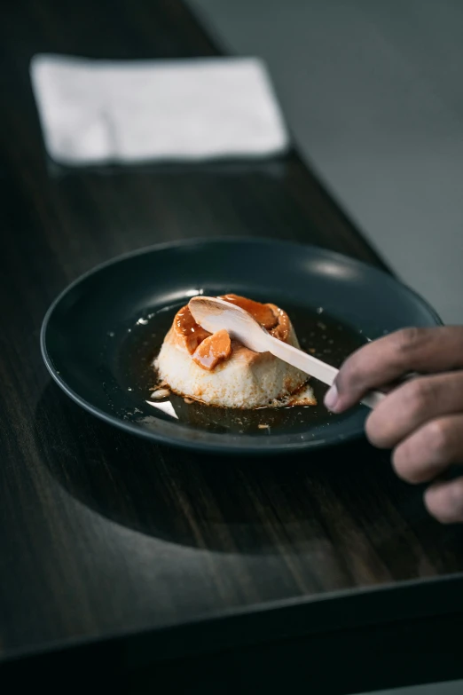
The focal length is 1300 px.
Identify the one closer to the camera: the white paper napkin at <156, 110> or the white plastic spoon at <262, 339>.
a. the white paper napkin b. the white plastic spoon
b. the white plastic spoon
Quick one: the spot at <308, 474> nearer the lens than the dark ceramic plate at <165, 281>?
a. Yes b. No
a. Yes
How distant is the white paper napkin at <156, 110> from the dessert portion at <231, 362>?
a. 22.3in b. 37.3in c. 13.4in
c. 13.4in
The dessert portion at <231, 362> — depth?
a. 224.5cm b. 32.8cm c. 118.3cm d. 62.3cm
d. 62.3cm
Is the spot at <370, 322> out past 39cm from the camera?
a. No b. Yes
b. Yes
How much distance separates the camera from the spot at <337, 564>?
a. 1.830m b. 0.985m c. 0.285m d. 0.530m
d. 0.530m
